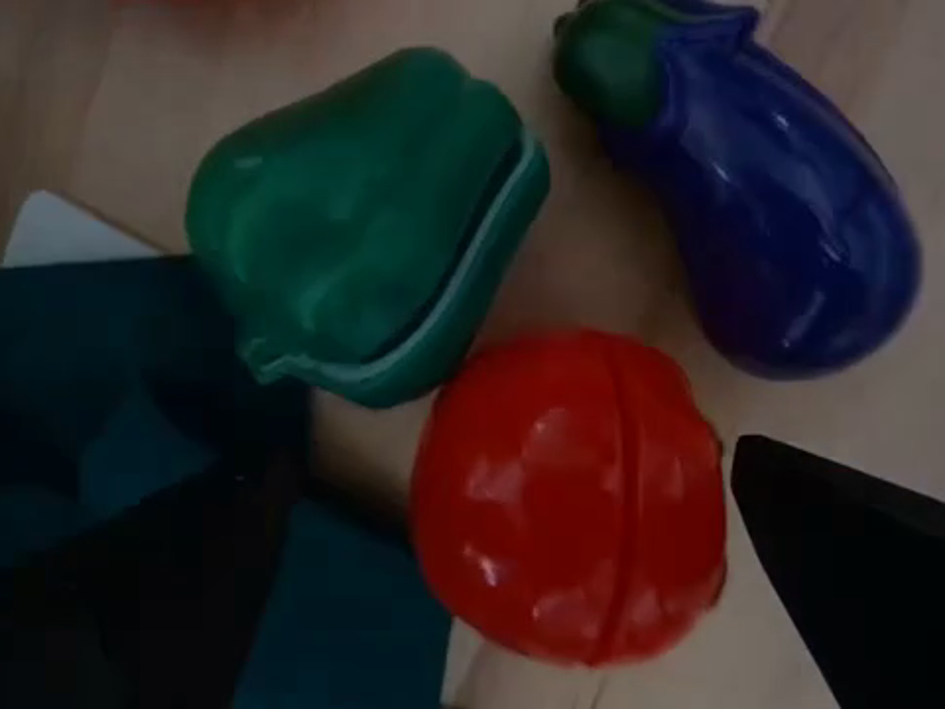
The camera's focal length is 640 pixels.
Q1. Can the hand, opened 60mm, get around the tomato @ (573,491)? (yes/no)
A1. yes

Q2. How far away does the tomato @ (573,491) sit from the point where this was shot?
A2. Its depth is about 86mm.

